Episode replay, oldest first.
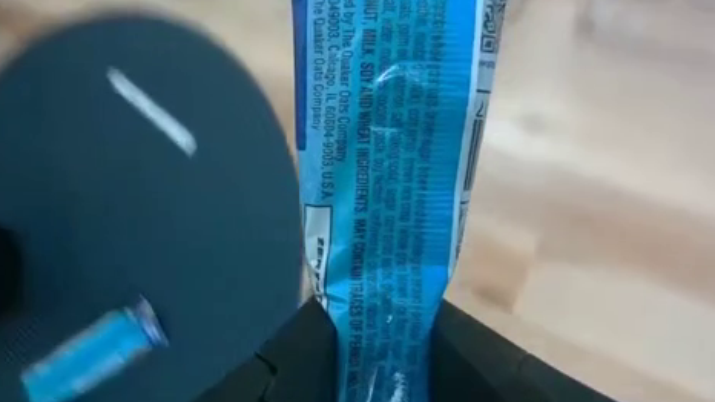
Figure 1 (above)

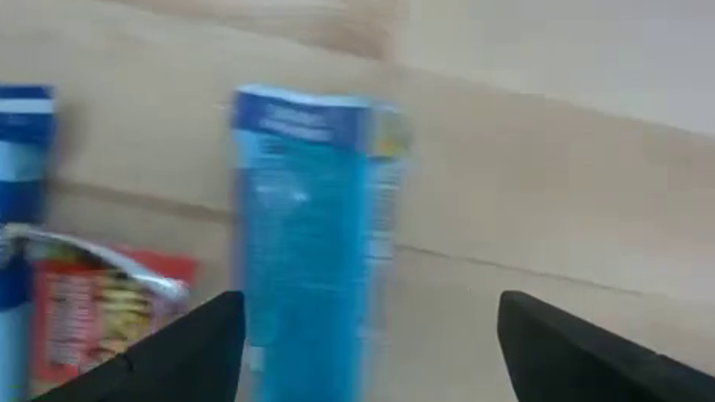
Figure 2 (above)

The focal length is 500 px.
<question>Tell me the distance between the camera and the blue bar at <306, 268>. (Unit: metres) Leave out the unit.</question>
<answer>0.114</answer>
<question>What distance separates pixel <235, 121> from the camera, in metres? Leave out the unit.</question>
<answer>0.121</answer>
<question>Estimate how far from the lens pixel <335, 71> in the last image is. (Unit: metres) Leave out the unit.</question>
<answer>0.124</answer>
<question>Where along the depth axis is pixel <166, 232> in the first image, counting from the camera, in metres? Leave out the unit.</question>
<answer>0.345</answer>
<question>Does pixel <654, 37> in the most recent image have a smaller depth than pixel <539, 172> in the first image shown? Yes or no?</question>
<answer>Yes.</answer>
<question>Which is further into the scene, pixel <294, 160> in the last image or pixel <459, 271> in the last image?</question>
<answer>pixel <459, 271> in the last image</answer>
